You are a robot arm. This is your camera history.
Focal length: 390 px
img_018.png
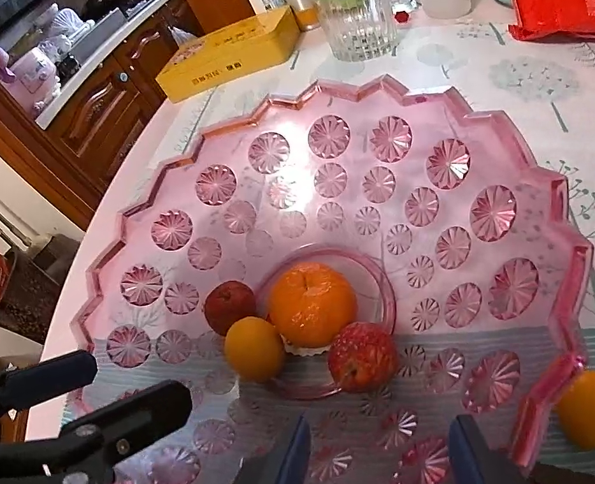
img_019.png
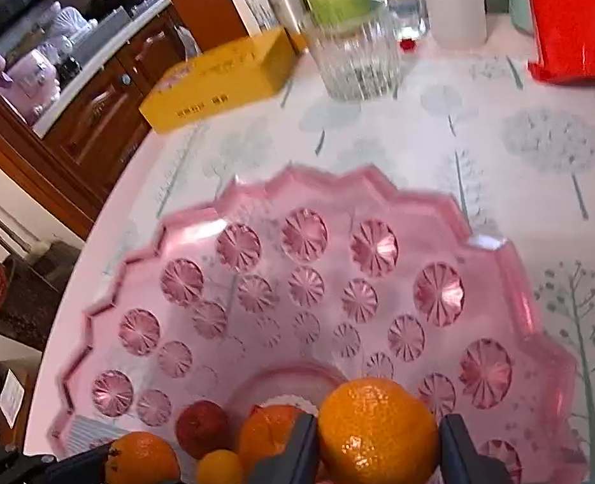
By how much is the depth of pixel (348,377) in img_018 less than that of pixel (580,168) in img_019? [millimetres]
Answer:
56 millimetres.
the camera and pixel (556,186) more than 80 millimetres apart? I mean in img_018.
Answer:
Yes.
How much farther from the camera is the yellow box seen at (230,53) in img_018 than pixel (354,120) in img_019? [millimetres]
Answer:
114 millimetres.
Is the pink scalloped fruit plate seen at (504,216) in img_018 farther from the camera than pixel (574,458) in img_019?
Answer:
Yes.
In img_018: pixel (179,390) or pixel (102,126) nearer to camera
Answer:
Pixel (179,390).
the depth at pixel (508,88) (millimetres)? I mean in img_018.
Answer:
About 289 millimetres.
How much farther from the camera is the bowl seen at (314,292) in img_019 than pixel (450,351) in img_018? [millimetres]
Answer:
57 millimetres.
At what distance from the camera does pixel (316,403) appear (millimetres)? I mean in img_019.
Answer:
About 203 millimetres.
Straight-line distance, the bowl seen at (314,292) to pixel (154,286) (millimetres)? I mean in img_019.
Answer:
About 105 millimetres.
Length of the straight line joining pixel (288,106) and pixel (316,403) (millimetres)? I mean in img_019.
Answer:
About 303 millimetres.
